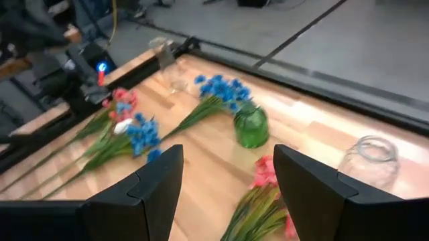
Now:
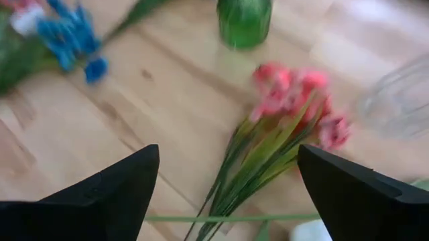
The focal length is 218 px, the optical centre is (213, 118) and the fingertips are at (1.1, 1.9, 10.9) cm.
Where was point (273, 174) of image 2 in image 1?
[263, 233]
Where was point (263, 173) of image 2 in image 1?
[256, 231]
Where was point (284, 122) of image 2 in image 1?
[270, 192]
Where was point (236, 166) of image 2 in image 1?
[238, 226]
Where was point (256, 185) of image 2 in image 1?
[251, 240]
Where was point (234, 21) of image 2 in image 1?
[243, 130]
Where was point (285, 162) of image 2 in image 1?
[272, 223]
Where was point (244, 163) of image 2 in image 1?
[243, 223]
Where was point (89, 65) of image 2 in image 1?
[150, 153]
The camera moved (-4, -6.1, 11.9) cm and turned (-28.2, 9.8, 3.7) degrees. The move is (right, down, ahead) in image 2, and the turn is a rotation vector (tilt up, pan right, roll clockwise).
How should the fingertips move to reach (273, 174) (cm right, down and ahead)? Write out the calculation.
In image 1: (263, 233)
Lens distortion: small
With the camera's turn undone = (263, 233) rotated by (28.2, -9.8, -3.7) degrees = (224, 113)
Parallax in y = 113 − 174 = -61 px
Pixels from centre = 113 − 118 = -5 px
Depth = (focal length × move down − pixels from centre × move ahead) / parallax = (218 × (-6.1) − (-5) × 11.9) / (-61) = (-1329.8 − (-59.5)) / (-61) = -1270.3 / (-61) = 20.8 cm
Right of the camera = (x − centre x) × depth / focal length = (273 − 213) × 20.8 / 218 = 5.7 cm
Down from the camera = (y − centre y) × depth / focal length = (174 − 118) × 20.8 / 218 = 5.3 cm
Offset = (right, down, depth) − fingertips = (5.7, 5.3, 20.8) − (1.1, 1.9, 10.9) = (4.6, 3.4, 9.9) cm
Would the fingertips close on that exact spot? no
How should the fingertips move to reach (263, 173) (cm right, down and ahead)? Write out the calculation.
In image 1: (256, 231)
Lens distortion: small
With the camera's turn undone = (256, 231) rotated by (28.2, -9.8, -3.7) degrees = (218, 113)
Parallax in y = 113 − 173 = -60 px
Pixels from centre = 113 − 118 = -5 px
Depth = (focal length × move down − pixels from centre × move ahead) / parallax = (218 × (-6.1) − (-5) × 11.9) / (-60) = (-1329.8 − (-59.5)) / (-60) = -1270.3 / (-60) = 21.2 cm
Right of the camera = (x − centre x) × depth / focal length = (263 − 213) × 21.2 / 218 = 4.9 cm
Down from the camera = (y − centre y) × depth / focal length = (173 − 118) × 21.2 / 218 = 5.3 cm
Offset = (right, down, depth) − fingertips = (4.9, 5.3, 21.2) − (1.1, 1.9, 10.9) = (3.8, 3.4, 10.3) cm
Would the fingertips close on that exact spot? no
